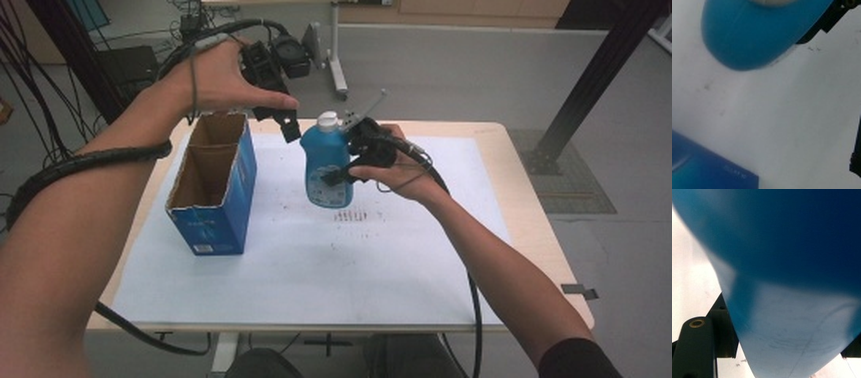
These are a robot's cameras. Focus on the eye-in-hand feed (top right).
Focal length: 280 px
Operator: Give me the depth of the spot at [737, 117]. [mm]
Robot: around 389 mm
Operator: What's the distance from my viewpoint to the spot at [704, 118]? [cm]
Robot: around 39 cm
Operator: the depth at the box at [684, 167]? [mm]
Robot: around 296 mm
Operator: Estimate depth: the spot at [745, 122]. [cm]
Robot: around 39 cm
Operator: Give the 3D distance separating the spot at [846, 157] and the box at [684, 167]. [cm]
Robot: around 22 cm
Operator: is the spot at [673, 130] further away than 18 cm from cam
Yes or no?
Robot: yes
